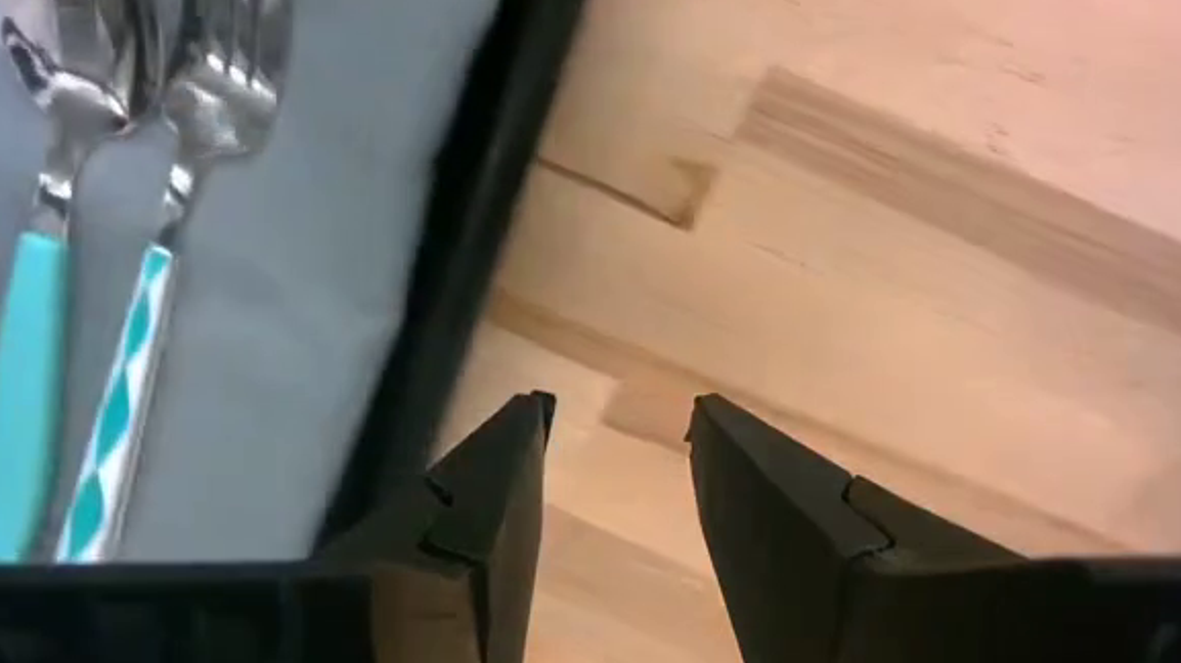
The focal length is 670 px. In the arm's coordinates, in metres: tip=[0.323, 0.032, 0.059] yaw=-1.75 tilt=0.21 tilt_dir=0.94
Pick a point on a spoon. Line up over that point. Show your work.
Spoon: at (72, 3)
Where the gripper would land: (662, 319)
Gap right in the image ≈ -0.144 m
Gap up in the image ≈ 0.079 m
Image right, in the arm's axes = (cos(yaw), sin(yaw)) = (cos(-1.75), sin(-1.75)) = (-0.178, -0.984)
Image up, in the arm's axes = (-sin(yaw), cos(yaw)) = (0.984, -0.178)
Move = gap right × image right + gap up × image up = -0.144 × (-0.178, -0.984) + 0.079 × (0.984, -0.178) = (0.103, 0.128) m
Target = tip + move = (0.323, 0.032) + (0.103, 0.128) = (0.426, 0.160) m
Distance to move = √(0.103² + 0.128²) = 0.164 m
Already lined up (within 0.02 m)? 0.164 ≥ 0.02, so no
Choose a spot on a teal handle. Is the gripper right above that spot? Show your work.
Teal handle: at (9, 485)
Where the gripper would land: (662, 319)
Gap right in the image ≈ -0.193 m
Gap up in the image ≈ -0.056 m
Image right, in the arm's axes = (cos(yaw), sin(yaw)) = (cos(-1.75), sin(-1.75)) = (-0.178, -0.984)
Image up, in the arm's axes = (-sin(yaw), cos(yaw)) = (0.984, -0.178)
Move = gap right × image right + gap up × image up = -0.193 × (-0.178, -0.984) + (-0.056) × (0.984, -0.178) = (-0.021, 0.200) m
Target = tip + move = (0.323, 0.032) + (-0.021, 0.200) = (0.302, 0.232) m
Distance to move = √((-0.021)² + 0.200²) = 0.201 m
Lined up (within 0.02 m)? 0.201 ≥ 0.02, so no
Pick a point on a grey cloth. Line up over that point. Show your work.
Grey cloth: at (305, 226)
Where the gripper would land: (662, 319)
Gap right in the image ≈ -0.093 m
Gap up in the image ≈ 0.025 m
Image right, in the arm's axes = (cos(yaw), sin(yaw)) = (cos(-1.75), sin(-1.75)) = (-0.178, -0.984)
Image up, in the arm's axes = (-sin(yaw), cos(yaw)) = (0.984, -0.178)
Move = gap right × image right + gap up × image up = -0.093 × (-0.178, -0.984) + 0.025 × (0.984, -0.178) = (0.041, 0.087) m
Target = tip + move = (0.323, 0.032) + (0.041, 0.087) = (0.364, 0.119) m
Distance to move = √(0.041² + 0.087²) = 0.096 m
Already lined up (within 0.02 m)? 0.096 ≥ 0.02, so no
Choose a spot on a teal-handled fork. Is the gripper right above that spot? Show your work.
Teal-handled fork: at (232, 50)
Where the gripper would land: (662, 319)
Gap right in the image ≈ -0.106 m
Gap up in the image ≈ 0.067 m
Image right, in the arm's axes = (cos(yaw), sin(yaw)) = (cos(-1.75), sin(-1.75)) = (-0.178, -0.984)
Image up, in the arm's axes = (-sin(yaw), cos(yaw)) = (0.984, -0.178)
Move = gap right × image right + gap up × image up = -0.106 × (-0.178, -0.984) + 0.067 × (0.984, -0.178) = (0.085, 0.092) m
Target = tip + move = (0.323, 0.032) + (0.085, 0.092) = (0.408, 0.124) m
Distance to move = √(0.085² + 0.092²) = 0.125 m
Lined up (within 0.02 m)? 0.125 ≥ 0.02, so no
